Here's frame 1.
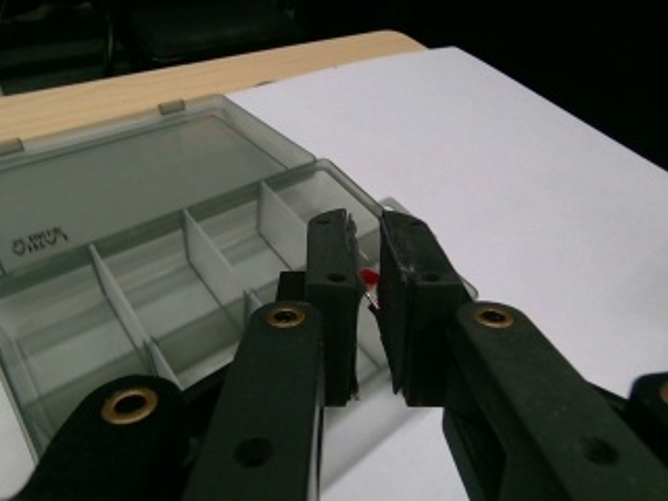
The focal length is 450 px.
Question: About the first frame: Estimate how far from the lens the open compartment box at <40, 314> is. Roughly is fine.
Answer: roughly 0.22m

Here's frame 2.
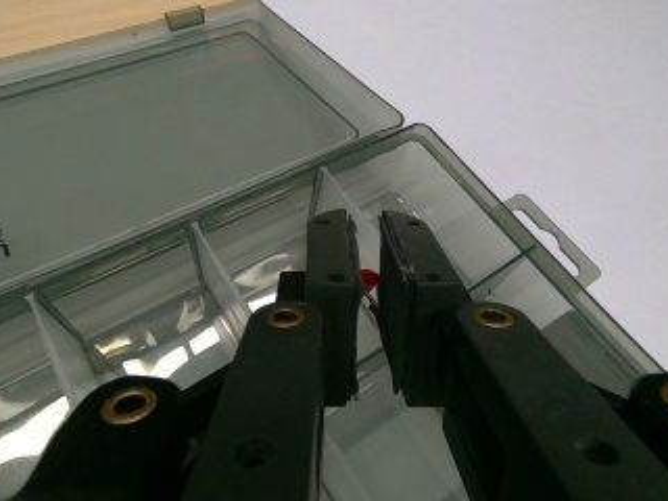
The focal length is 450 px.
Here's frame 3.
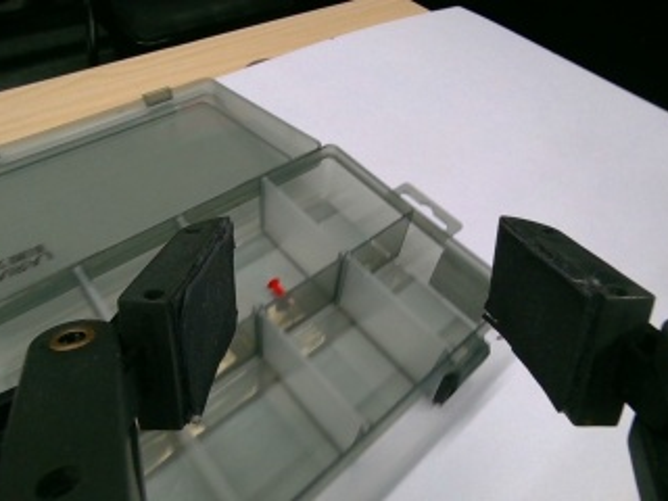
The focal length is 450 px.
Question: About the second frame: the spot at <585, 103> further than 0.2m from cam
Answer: yes

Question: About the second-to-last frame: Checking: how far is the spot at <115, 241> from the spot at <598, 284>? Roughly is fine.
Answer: roughly 0.20m

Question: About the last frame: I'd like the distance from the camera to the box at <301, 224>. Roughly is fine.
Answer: roughly 0.22m

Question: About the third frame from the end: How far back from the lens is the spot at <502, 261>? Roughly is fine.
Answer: roughly 0.31m

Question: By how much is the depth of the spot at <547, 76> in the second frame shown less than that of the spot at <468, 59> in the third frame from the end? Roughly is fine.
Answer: 0.26m

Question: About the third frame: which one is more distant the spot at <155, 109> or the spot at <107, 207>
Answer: the spot at <155, 109>

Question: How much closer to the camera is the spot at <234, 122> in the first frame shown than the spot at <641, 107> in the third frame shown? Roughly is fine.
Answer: 0.07m

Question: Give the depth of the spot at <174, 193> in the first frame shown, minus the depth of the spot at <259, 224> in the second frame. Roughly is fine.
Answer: 0.11m

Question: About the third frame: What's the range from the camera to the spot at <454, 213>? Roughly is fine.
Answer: roughly 0.29m

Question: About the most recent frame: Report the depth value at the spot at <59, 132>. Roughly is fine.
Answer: roughly 0.29m

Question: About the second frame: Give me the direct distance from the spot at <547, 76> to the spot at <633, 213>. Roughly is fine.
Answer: roughly 0.10m

